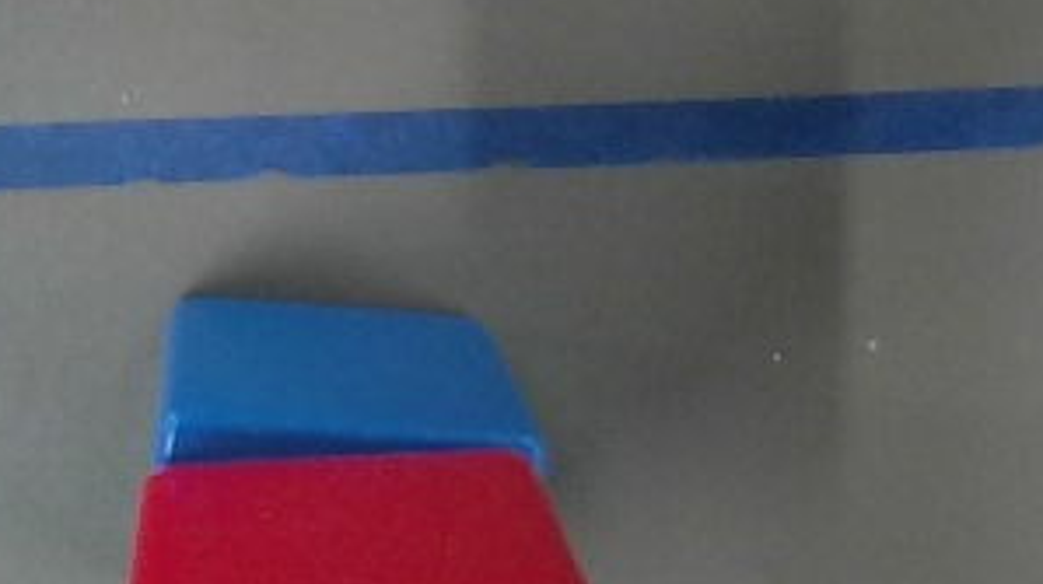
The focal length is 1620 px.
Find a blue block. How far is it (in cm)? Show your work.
Location: (260, 375)
Opposite edges: (167, 380), (513, 386)
Size in the image = sqrt((513 - 167)^2 + (386 - 380)^2) = 346 px
True size ≈ 4.7 cm
Distance = focal length * true size / size in the image = 1620 * 4.7 / 346 = 22.0 cm
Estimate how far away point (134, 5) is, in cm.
23.7
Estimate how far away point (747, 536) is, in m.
0.26
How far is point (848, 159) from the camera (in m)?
0.25
